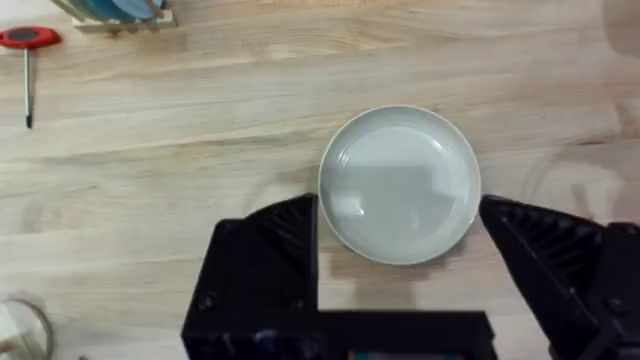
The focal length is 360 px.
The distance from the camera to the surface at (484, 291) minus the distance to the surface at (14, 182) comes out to -2.5 inches.
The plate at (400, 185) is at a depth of 16.5 inches.
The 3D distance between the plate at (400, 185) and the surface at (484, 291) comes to 5.8 inches.
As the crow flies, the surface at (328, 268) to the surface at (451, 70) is 10.7 inches.
